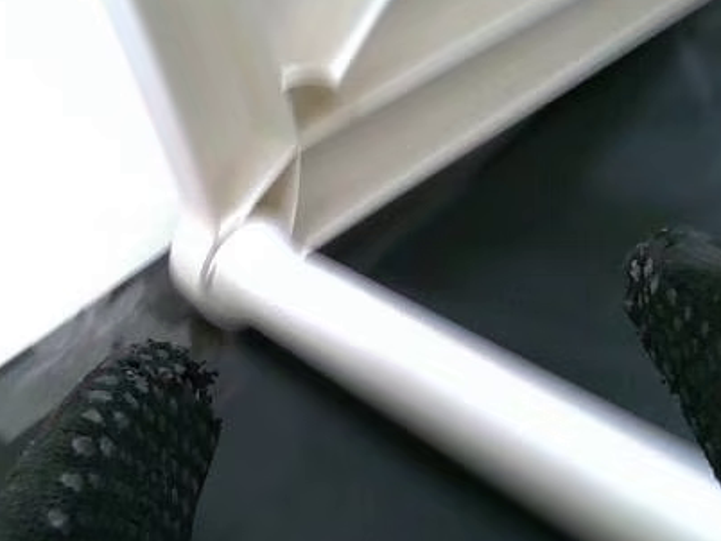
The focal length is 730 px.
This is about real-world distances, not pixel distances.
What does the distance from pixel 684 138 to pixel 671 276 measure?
354mm

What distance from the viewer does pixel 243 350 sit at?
30.5 cm

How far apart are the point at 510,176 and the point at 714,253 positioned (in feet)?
1.029

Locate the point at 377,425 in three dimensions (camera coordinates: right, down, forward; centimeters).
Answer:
(0.6, 5.6, 26.0)

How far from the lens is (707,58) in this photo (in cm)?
48.0

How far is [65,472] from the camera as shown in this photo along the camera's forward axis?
0.217ft

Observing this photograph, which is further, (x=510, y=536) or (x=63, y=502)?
(x=510, y=536)

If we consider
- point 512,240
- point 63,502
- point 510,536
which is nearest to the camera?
point 63,502

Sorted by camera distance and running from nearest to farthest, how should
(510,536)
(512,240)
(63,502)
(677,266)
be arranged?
(63,502), (677,266), (510,536), (512,240)

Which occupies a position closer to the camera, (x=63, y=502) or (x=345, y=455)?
(x=63, y=502)

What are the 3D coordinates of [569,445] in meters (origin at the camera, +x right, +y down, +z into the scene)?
(0.062, 0.052, 0.212)

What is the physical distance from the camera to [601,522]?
20.3cm

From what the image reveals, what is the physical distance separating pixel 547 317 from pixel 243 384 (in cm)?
12.7

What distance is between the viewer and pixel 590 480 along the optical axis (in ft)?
0.673

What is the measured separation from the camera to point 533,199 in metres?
0.378

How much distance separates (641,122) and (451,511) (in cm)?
29.4

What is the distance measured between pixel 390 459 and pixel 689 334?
0.173 metres

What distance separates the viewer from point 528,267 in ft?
1.082

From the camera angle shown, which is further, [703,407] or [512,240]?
[512,240]

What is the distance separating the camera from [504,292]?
315mm

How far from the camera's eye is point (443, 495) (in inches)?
9.04

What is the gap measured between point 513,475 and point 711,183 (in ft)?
0.718

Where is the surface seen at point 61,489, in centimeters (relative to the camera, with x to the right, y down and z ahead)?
(-2.7, 2.0, 6.4)
